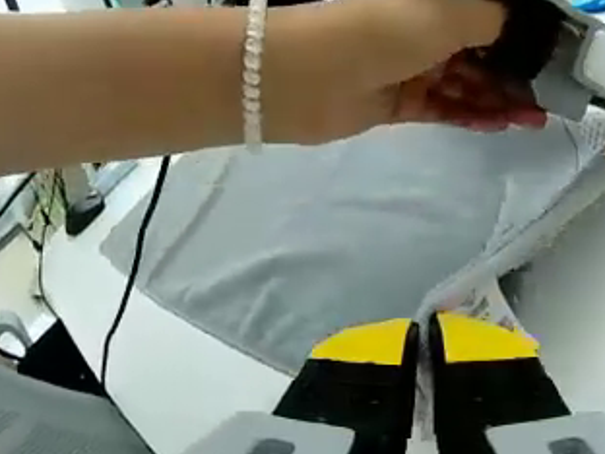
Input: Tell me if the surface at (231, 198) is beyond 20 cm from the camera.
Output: Yes
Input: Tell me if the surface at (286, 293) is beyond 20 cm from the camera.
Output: Yes
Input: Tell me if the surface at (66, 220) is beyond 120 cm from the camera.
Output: No
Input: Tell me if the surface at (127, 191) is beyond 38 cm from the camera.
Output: Yes
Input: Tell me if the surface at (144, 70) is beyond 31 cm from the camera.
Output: No
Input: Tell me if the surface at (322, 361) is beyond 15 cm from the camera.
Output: No
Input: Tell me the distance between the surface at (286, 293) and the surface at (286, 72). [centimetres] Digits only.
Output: 24.4
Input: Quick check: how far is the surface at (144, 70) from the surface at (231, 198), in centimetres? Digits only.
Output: 37.6
